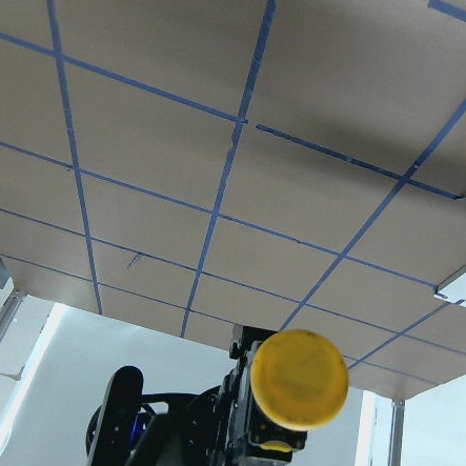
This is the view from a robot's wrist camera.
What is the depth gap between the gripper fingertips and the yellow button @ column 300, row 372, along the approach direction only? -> 2 centimetres
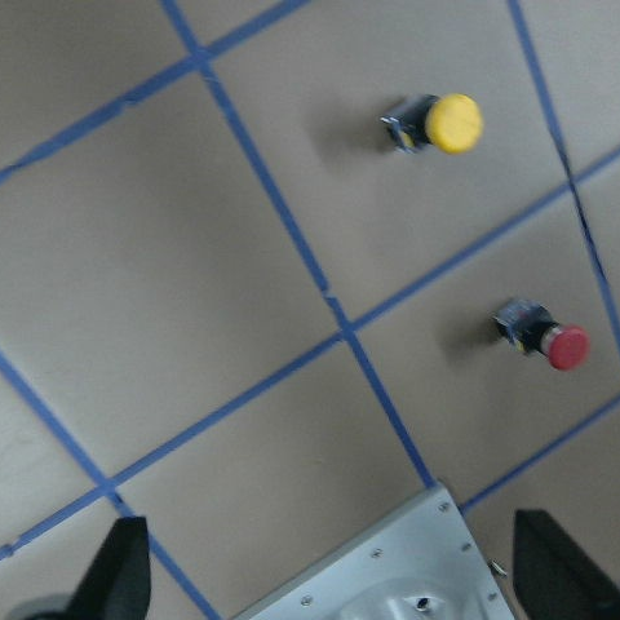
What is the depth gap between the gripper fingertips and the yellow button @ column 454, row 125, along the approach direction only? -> 26 centimetres
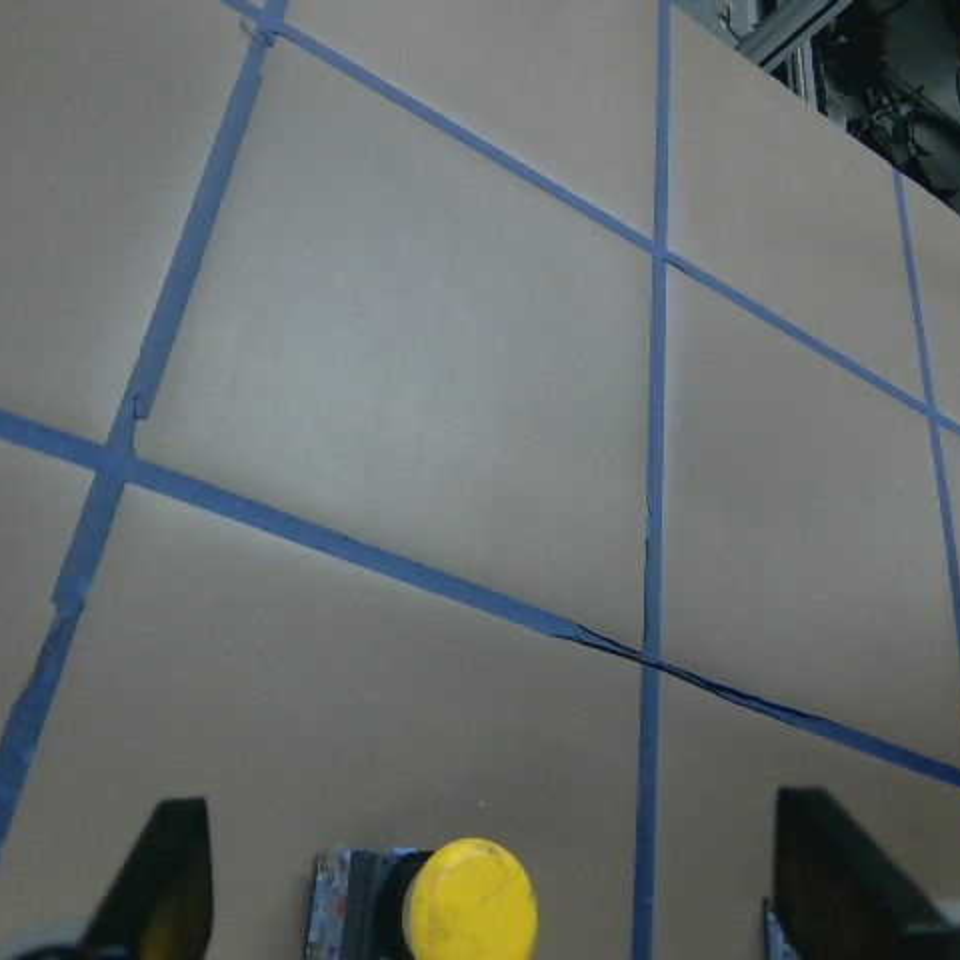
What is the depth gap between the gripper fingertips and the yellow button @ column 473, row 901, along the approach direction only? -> 7 centimetres
